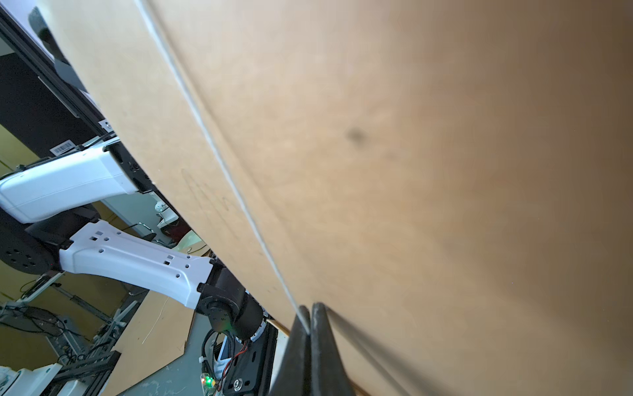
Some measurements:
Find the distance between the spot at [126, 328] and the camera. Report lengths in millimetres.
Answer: 677
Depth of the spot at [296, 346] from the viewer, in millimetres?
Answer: 70
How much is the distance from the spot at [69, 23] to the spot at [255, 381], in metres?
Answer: 0.439
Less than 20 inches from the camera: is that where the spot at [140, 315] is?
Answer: no
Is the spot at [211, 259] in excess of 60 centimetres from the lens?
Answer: no
